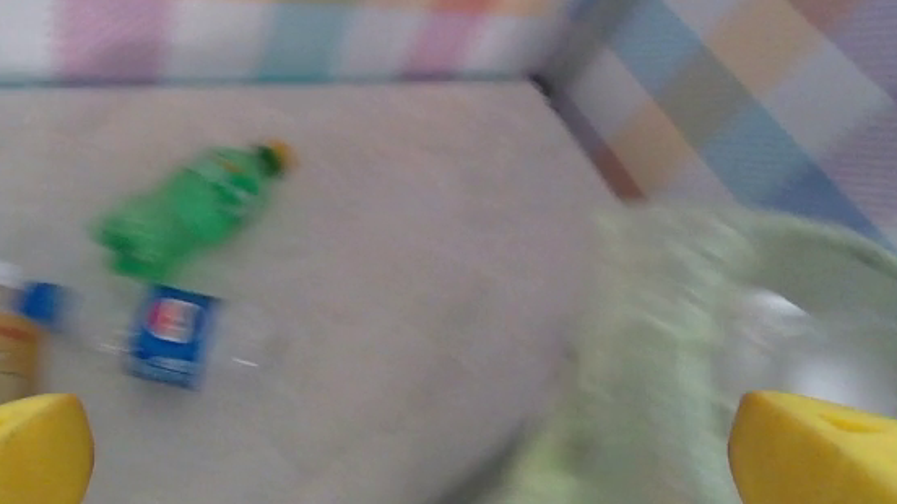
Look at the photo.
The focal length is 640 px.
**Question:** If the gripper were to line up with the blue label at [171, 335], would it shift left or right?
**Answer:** left

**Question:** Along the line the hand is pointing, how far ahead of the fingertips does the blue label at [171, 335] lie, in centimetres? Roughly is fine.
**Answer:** about 23 cm

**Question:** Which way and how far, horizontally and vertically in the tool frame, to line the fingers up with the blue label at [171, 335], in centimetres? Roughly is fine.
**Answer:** left 14 cm and down 17 cm

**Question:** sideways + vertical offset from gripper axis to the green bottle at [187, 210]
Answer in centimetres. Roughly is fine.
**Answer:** left 15 cm and down 13 cm

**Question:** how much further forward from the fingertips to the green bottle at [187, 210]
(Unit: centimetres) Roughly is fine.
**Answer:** about 31 cm

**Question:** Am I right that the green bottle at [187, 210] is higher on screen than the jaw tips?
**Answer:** yes

